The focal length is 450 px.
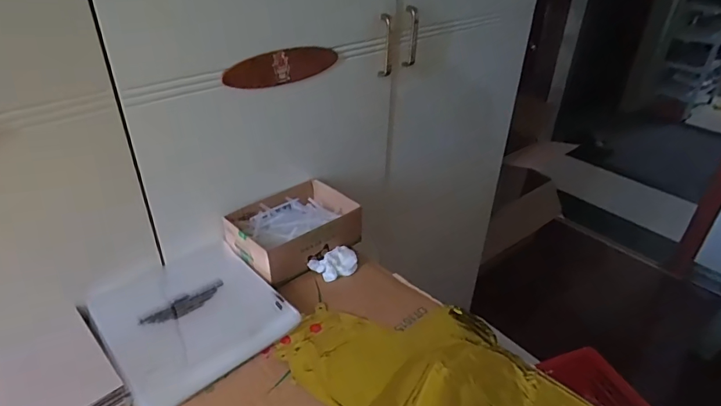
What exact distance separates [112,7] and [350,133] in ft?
1.42

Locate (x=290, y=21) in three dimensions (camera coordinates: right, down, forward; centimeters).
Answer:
(-11.6, -29.9, 73.3)

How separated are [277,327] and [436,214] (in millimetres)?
924

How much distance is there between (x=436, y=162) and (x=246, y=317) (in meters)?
0.92

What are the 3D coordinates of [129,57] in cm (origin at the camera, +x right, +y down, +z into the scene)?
(-35.2, -22.3, 67.8)

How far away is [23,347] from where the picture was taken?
0.54 meters

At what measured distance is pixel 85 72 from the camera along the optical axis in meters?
0.68

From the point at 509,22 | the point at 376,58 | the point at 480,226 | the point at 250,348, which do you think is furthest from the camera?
the point at 480,226

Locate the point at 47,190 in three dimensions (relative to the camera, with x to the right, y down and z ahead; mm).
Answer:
(-415, -17, 590)

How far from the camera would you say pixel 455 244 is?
1414mm

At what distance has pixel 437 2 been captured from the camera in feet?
4.29

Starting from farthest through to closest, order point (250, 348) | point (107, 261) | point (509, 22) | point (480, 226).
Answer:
point (480, 226), point (509, 22), point (107, 261), point (250, 348)

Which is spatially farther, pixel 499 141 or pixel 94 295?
pixel 499 141

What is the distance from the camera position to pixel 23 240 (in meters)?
0.57

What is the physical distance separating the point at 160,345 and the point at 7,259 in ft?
0.73

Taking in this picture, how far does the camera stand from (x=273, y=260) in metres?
0.63

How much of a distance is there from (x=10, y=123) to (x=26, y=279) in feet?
0.65

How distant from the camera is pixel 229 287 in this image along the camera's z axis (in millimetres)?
634

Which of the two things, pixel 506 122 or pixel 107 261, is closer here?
pixel 107 261

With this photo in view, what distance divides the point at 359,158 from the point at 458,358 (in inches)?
17.97

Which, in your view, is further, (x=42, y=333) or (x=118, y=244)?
(x=118, y=244)

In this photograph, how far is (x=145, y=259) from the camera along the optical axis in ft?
2.13

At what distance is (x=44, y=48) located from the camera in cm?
64.6
